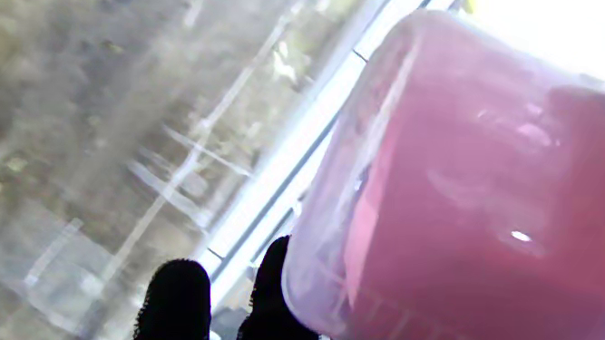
What is the distance between the camera and the spot at (458, 123)?
[A] 74 millimetres [B] 45 millimetres [C] 121 millimetres [D] 27 millimetres
Answer:
[A] 74 millimetres
What is the distance between the camera and the spot at (447, 118)?
[A] 74 millimetres [B] 145 millimetres
Answer:
[A] 74 millimetres
What is the distance between the camera and the spot at (65, 253)?
[A] 267 millimetres [B] 189 millimetres
Answer:
[B] 189 millimetres
What is the distance between the camera and the spot at (186, 28)?
[A] 30 millimetres [B] 160 millimetres [C] 52 millimetres [D] 92 millimetres
Answer:
[B] 160 millimetres
